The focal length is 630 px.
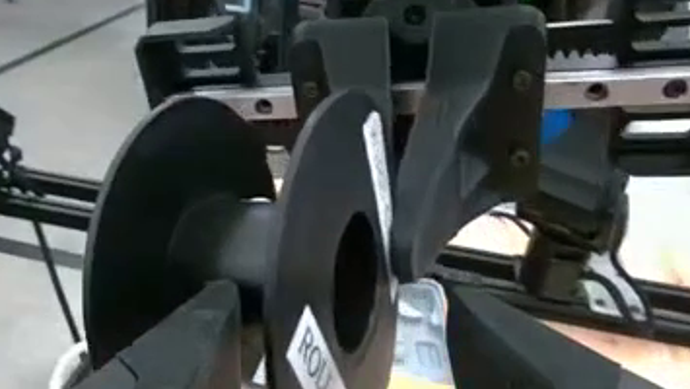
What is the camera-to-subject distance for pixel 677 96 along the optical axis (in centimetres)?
18.1

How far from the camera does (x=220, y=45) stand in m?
0.206

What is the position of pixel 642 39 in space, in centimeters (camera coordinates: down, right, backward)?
(-4.3, 8.3, -18.4)

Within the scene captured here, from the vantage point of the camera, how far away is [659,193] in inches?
63.20

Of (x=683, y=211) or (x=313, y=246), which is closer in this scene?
(x=313, y=246)

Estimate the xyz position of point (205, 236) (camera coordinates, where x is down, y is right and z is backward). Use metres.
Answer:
(0.008, -0.025, -0.111)

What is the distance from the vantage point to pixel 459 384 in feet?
0.328

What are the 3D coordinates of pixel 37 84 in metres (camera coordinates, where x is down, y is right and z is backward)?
(-0.517, -1.445, -2.837)

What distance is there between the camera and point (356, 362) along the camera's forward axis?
0.113 metres

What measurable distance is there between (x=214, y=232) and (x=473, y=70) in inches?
3.35

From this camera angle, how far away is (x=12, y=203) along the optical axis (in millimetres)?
633

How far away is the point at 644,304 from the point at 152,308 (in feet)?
1.869

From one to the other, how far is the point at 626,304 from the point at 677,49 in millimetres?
437

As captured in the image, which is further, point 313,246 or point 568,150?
point 568,150

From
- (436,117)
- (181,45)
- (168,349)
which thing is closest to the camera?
(168,349)

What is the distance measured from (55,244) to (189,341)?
1.932 m

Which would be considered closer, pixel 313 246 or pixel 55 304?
pixel 313 246

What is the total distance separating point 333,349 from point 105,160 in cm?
235.6

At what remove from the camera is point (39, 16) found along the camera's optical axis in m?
3.760

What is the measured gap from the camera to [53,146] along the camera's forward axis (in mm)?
2326

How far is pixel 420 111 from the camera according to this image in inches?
6.21

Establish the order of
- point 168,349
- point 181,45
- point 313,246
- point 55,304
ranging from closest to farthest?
point 168,349 < point 313,246 < point 181,45 < point 55,304

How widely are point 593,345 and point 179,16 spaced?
1.505 ft
